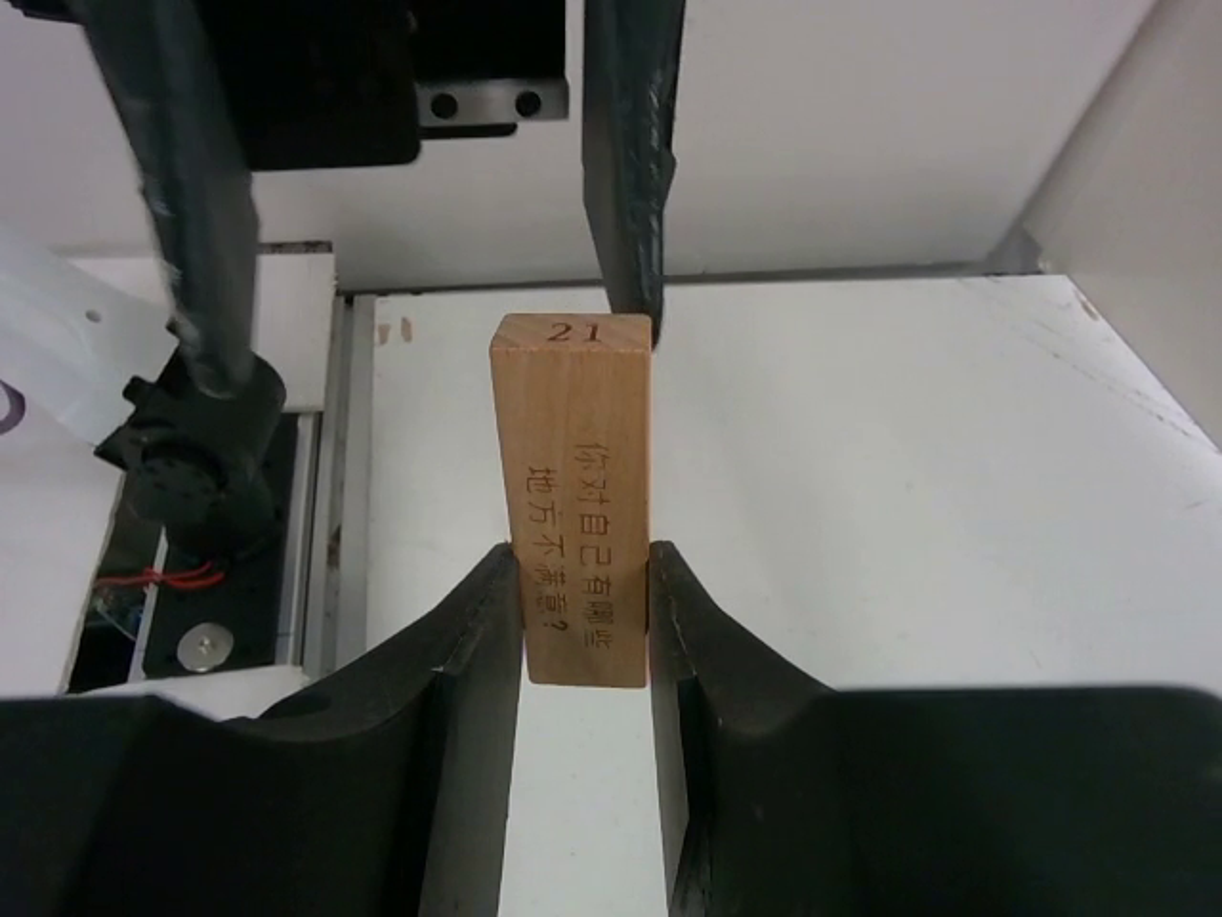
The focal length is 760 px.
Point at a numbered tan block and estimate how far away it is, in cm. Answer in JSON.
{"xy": [569, 373], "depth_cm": 11.5}
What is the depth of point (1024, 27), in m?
0.649
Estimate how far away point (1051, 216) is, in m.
0.790
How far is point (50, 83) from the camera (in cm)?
53.5
